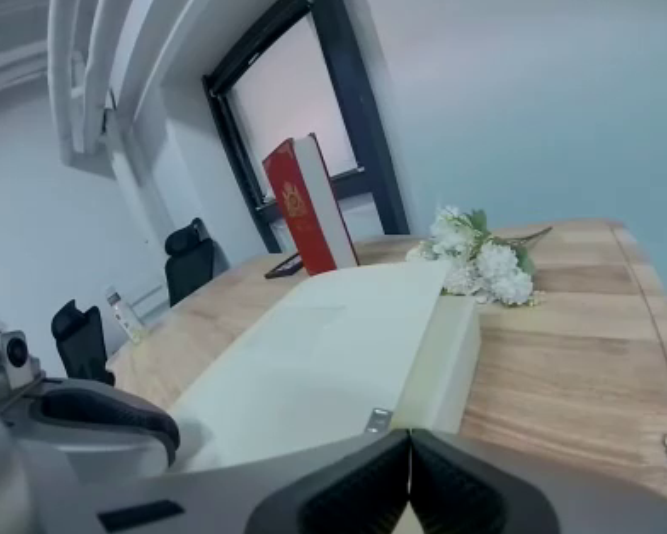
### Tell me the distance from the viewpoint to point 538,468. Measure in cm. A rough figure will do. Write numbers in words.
four centimetres

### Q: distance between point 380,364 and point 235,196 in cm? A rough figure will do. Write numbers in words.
one hundred sixty-three centimetres

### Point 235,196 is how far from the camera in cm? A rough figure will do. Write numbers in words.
one hundred fifty-seven centimetres

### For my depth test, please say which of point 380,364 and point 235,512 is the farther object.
point 380,364

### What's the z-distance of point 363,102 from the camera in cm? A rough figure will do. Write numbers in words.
eighty-eight centimetres

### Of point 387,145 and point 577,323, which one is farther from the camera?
point 387,145

